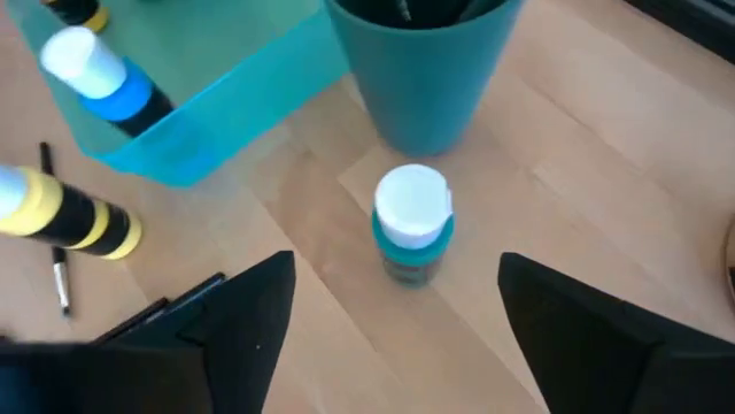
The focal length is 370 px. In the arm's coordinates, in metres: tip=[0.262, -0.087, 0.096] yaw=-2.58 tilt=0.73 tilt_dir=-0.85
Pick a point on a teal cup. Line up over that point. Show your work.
Teal cup: pixel (419, 69)
Going straight down, the gripper lands at: (413, 305)
Error right in the picture ≈ 0.009 m
Error up in the picture ≈ 0.080 m
Picture right, in the arm's axes = (cos(yaw), sin(yaw)) = (cos(-2.58), sin(-2.58)) = (-0.846, -0.533)
Picture up, in the arm's axes = (-sin(yaw), cos(yaw)) = (0.533, -0.846)
Move = error right × picture right + error up × picture up = 0.009 × (-0.846, -0.533) + 0.080 × (0.533, -0.846) = (0.035, -0.072) m
Target = tip + move = (0.262, -0.087) + (0.035, -0.072) = (0.297, -0.159) m
Distance to move = √(0.035² + (-0.072)²) = 0.080 m
Lined up to begin with (within 0.02 m)? 0.080 ≥ 0.02, so no
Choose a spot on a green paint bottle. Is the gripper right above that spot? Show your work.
Green paint bottle: pixel (410, 219)
Going straight down, the gripper lands at: (413, 305)
Error right in the picture ≈ 0.003 m
Error up in the picture ≈ 0.019 m
Picture right, in the arm's axes = (cos(yaw), sin(yaw)) = (cos(-2.58), sin(-2.58)) = (-0.846, -0.533)
Picture up, in the arm's axes = (-sin(yaw), cos(yaw)) = (0.533, -0.846)
Move = error right × picture right + error up × picture up = 0.003 × (-0.846, -0.533) + 0.019 × (0.533, -0.846) = (0.008, -0.018) m
Target = tip + move = (0.262, -0.087) + (0.008, -0.018) = (0.270, -0.105) m
Distance to move = √(0.008² + (-0.018)²) = 0.01970 m
Lined up (within 0.02 m)? 0.01970 < 0.02, so yes
